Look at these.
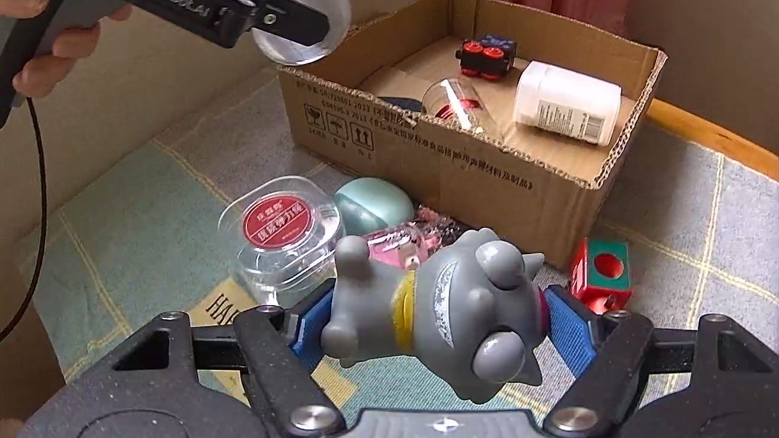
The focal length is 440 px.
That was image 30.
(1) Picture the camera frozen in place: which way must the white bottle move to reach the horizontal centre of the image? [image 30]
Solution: left
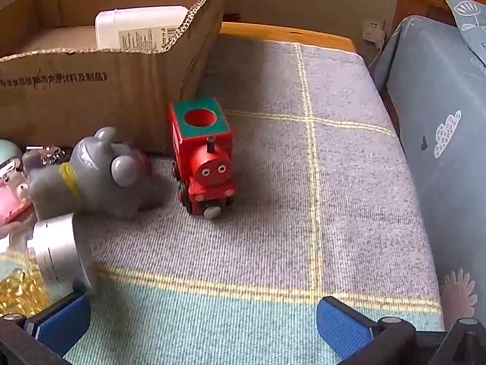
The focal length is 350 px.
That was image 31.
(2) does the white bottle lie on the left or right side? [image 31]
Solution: left
